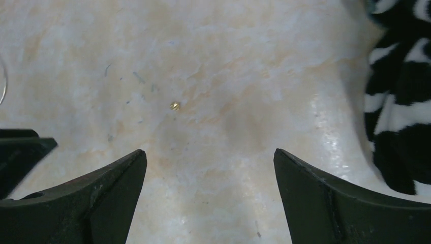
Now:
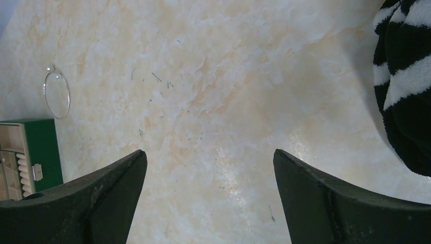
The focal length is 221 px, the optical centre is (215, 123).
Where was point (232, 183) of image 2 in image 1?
[218, 198]
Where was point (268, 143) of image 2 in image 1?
[260, 157]
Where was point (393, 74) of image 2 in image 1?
[407, 105]
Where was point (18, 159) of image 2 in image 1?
out of view
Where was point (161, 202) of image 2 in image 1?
hidden
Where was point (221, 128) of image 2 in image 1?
[211, 139]
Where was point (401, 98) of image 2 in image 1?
[407, 126]
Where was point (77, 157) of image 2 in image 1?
hidden
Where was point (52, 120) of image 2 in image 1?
out of view
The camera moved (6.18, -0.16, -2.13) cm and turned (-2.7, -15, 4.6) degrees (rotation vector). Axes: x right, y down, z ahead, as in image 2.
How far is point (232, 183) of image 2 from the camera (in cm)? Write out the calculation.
In image 1: (218, 198)
Lens distortion: small
Without the rotation = (218, 198) rotated by (2.7, 15, -4.6) degrees = (283, 187)
Parallax in x = 283 - 232 = 51 px
Pixels from centre = 283 - 215 = 68 px
Depth = (focal length * move right - pixels from centre * move ahead) / parallax = (221 * 6.18 - 68 * (-2.13)) / 51 = (1365.78 - (-144.84)) / 51 = 1510.62 / 51 = 29.6 cm
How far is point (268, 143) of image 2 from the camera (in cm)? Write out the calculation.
In image 1: (260, 157)
Lens distortion: small
Without the rotation = (260, 157) rotated by (2.7, 15, -4.6) degrees = (327, 143)
Parallax in x = 327 - 268 = 59 px
Pixels from centre = 327 - 215 = 112 px
Depth = (focal length * move right - pixels from centre * move ahead) / parallax = (221 * 6.18 - 112 * (-2.13)) / 59 = (1365.78 - (-238.56)) / 59 = 1604.34 / 59 = 27.2 cm
